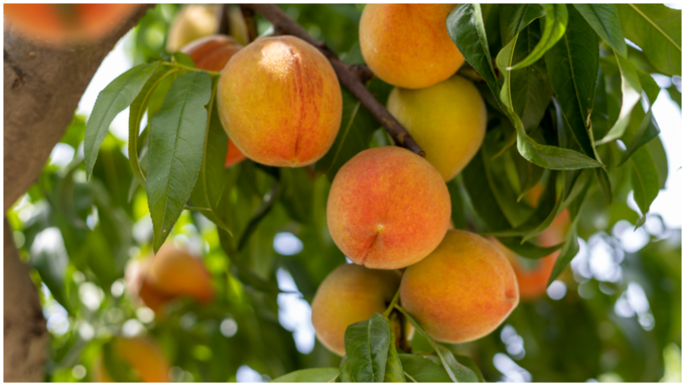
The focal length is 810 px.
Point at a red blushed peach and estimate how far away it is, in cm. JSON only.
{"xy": [280, 102], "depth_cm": 41.7}
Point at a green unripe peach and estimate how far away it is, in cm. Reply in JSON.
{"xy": [443, 122], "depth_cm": 45.5}
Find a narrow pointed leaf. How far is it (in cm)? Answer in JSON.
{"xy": [176, 150], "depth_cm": 39.6}
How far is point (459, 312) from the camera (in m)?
0.434
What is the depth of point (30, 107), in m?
0.485
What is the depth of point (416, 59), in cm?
43.5
